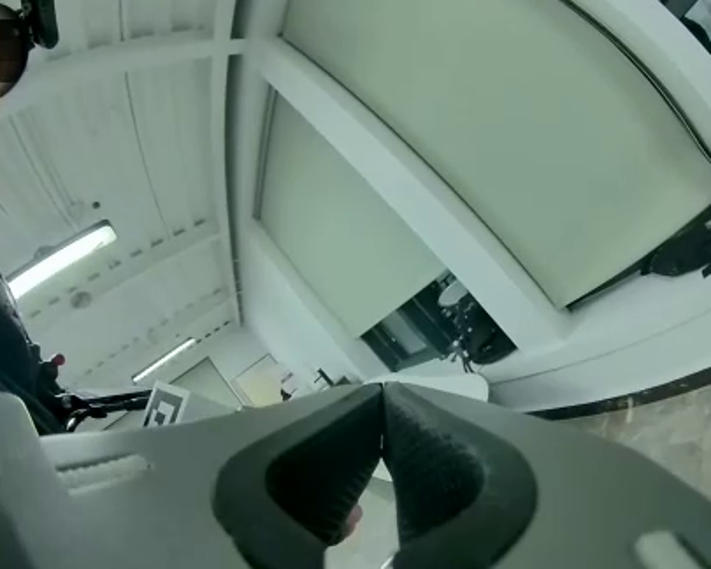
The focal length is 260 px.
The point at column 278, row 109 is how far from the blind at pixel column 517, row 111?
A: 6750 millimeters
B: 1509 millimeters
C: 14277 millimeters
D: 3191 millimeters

B

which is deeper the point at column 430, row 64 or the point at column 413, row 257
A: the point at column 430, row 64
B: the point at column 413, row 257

B

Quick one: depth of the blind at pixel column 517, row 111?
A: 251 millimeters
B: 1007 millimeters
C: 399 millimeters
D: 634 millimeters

D

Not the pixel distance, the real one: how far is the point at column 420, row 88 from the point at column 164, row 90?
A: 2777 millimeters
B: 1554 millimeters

B

